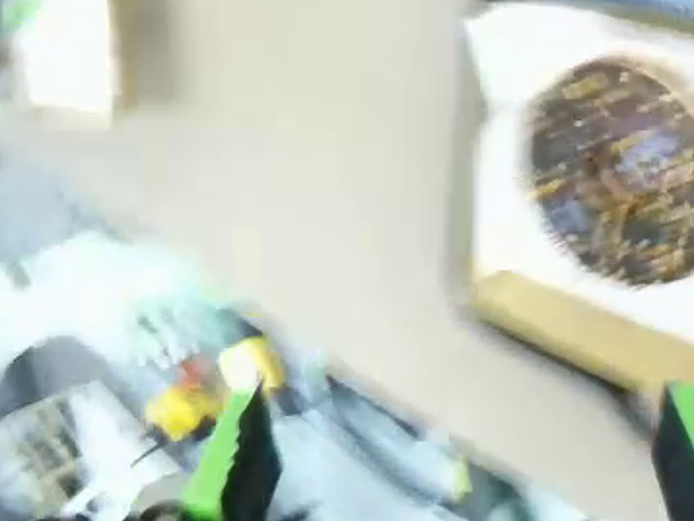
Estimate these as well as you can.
Please tell me the depth of the point located at (628,168) as seen from the camera. [centimetres] Roughly is fine. Leave out the unit.

25

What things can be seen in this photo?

A beige surface, a white and tan box with a round brown speckled patch, another pale box-like object, a clutter of pale, yellow and dark items, and green and black gripper fingers.

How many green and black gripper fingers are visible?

Two gripper fingers are visible.

What is the true 3D distance from the point located at (628,168) to the point at (652,220)? [centimetres] Roughly is fine. Leave out the unit.

2

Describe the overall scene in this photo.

A blurry view shows a plain beige surface with a white-topped box on the right that has a round, dark, speckled brown area on it. Along the lower left is a jumble of pale, yellow and dark items. Green and black gripper fingers reach in from the bottom and the right edge.

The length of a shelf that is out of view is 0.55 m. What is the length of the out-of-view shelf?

0.55 m

When you look at this photo, can you tell me which of the two, the point at (558,453) or the point at (496,193), is positioned farther away from the camera that took it?

point at (558,453)

I need the actual distance from the point at (558,453) to the point at (325,432), not the on-screen one. [centimetres] Roughly is fine. Leave out the unit.

45

